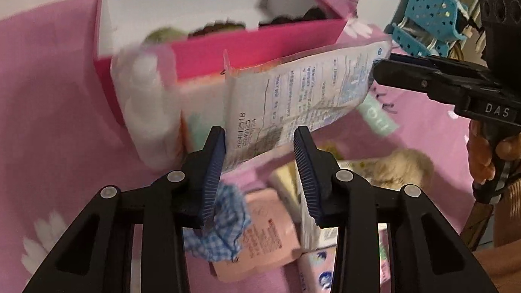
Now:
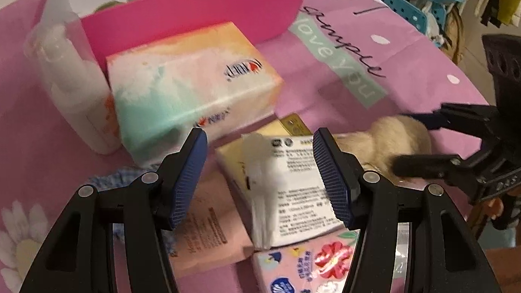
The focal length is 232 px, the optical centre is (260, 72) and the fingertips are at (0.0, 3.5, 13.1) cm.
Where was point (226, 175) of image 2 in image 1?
[281, 192]
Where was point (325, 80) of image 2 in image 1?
[349, 114]
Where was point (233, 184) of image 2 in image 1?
[285, 199]
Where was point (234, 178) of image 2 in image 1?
[288, 194]
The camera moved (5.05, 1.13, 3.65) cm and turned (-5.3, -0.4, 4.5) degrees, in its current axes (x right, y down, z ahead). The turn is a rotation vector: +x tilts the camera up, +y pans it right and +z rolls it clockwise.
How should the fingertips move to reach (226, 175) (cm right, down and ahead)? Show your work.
Match in image 1: (281, 192)
Lens distortion: too large to triangulate
Depth ~ 15.8 cm
Right of the camera ~ -2.5 cm
Down from the camera ~ 7.5 cm
Offset = (right, down, depth) - fingertips = (-2.5, 7.5, 15.8) - (0.0, 3.5, 13.1) = (-2.5, 4.0, 2.7) cm
Between the fingers? no
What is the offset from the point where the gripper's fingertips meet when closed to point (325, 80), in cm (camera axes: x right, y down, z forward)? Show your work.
Match in image 1: (349, 114)
Lens distortion: too large to triangulate
Depth ~ 25.7 cm
Right of the camera ~ 7.4 cm
Down from the camera ~ 0.9 cm
Offset = (right, down, depth) - fingertips = (7.4, 0.9, 25.7) - (0.0, 3.5, 13.1) = (7.4, -2.6, 12.6) cm
Between the fingers? no
